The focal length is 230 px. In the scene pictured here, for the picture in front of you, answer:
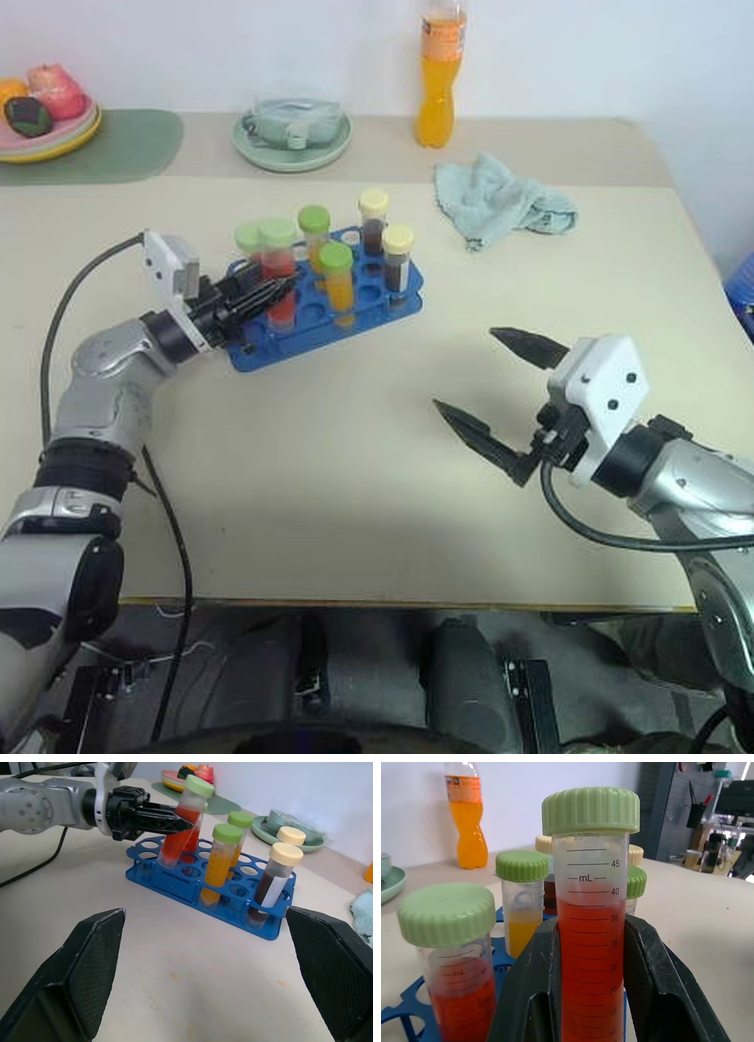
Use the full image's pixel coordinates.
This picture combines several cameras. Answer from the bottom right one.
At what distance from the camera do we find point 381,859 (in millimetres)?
337

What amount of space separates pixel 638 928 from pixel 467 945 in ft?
0.21

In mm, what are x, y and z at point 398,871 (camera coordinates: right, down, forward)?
(-281, -52, 376)

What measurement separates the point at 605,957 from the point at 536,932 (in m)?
0.03

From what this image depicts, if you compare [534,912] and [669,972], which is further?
[534,912]

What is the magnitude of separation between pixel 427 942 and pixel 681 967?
0.09 meters

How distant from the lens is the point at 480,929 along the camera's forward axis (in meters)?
0.09

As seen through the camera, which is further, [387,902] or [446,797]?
[446,797]

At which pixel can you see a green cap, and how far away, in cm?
(591,812), 7.1 cm

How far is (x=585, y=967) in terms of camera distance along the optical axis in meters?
0.08

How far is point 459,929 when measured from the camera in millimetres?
82

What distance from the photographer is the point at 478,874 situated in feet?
1.51

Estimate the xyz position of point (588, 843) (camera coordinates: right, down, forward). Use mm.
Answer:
(7, -19, 75)

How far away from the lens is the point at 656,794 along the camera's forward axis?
986 millimetres

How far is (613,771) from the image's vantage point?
902 mm

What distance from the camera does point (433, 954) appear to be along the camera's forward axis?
0.294ft

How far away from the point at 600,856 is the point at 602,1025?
65 mm

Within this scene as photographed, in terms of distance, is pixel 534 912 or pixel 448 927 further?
pixel 534 912
